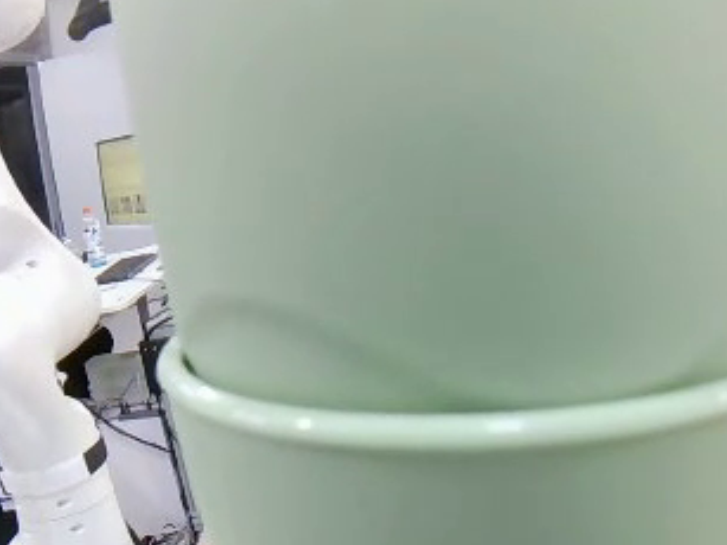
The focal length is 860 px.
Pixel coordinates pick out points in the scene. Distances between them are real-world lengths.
From the point at (718, 323) to the point at (211, 181) it is 1.7 in.
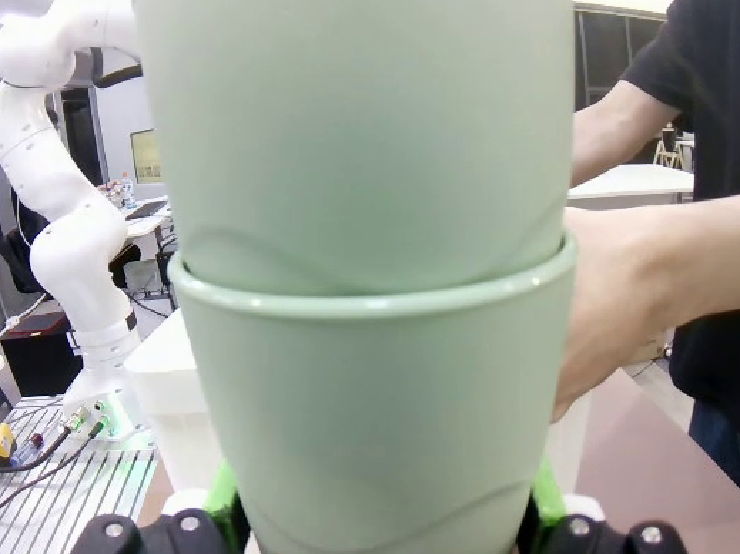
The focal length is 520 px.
From the point at (655, 366) to the point at (555, 161) it is 100.6 in.
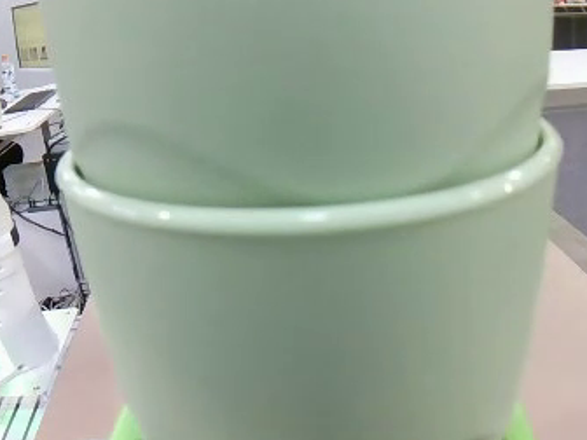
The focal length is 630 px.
From the point at (495, 297) to the point at (299, 381) it is 1.0 in.
